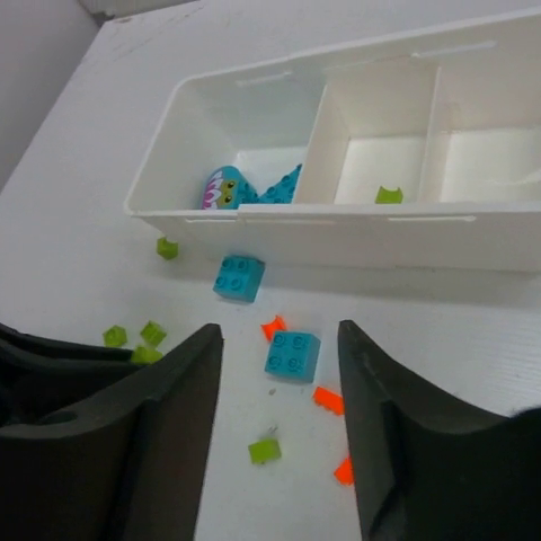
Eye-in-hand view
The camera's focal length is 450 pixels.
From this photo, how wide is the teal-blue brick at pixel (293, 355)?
3.6cm
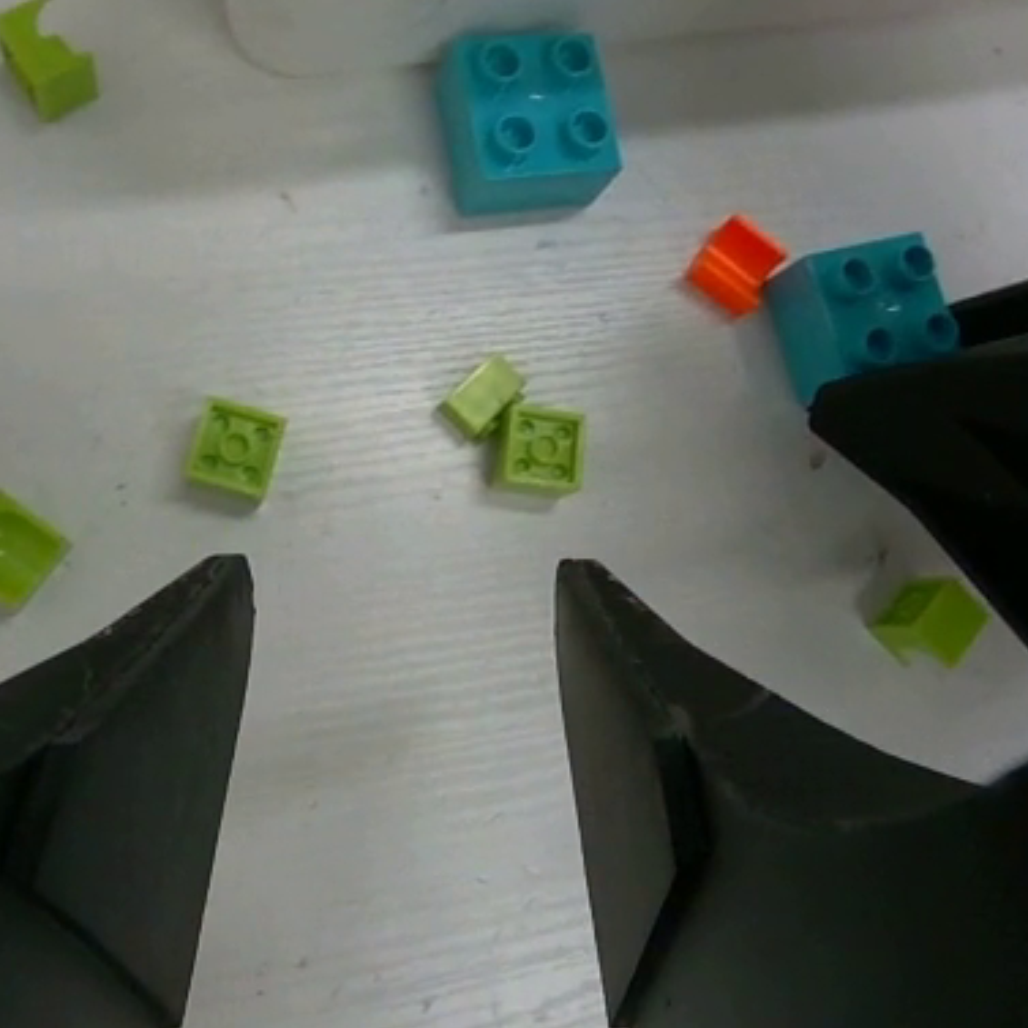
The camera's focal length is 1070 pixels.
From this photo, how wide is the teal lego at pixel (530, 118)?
3.6cm
